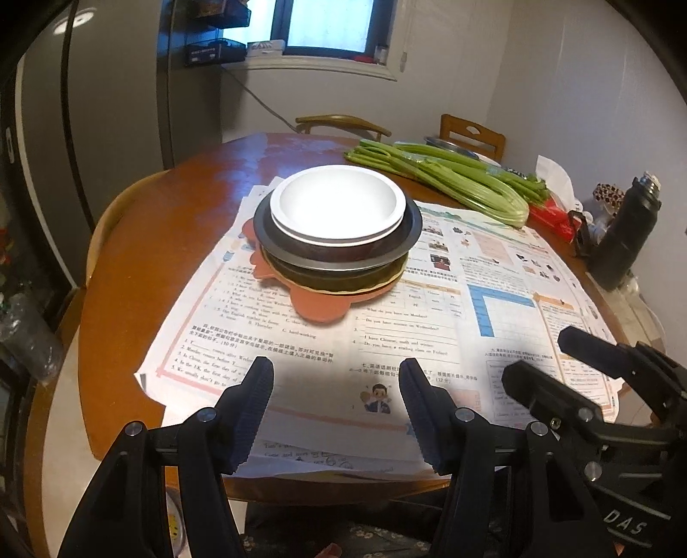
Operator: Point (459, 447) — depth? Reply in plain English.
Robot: Somewhere near 6.4 cm.
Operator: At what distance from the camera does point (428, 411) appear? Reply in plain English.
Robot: Roughly 8.1 cm.
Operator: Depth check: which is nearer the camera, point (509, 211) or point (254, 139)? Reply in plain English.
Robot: Point (509, 211) is closer to the camera.
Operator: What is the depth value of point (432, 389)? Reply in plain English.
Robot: Its depth is about 9.2 cm.
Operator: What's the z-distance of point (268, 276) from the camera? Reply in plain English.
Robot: The depth is 21.4 cm.
